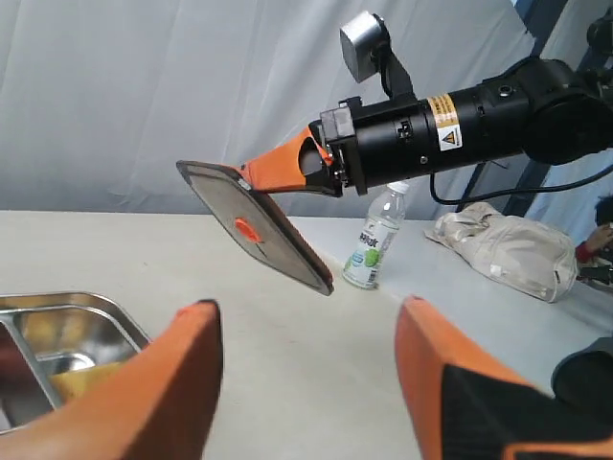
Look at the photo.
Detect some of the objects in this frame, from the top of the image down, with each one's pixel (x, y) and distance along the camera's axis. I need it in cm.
1. clear plastic bottle: [386, 214]; 89.0 cm
2. beige cloth bag: [537, 260]; 135.1 cm
3. stainless steel sink: [42, 336]; 43.5 cm

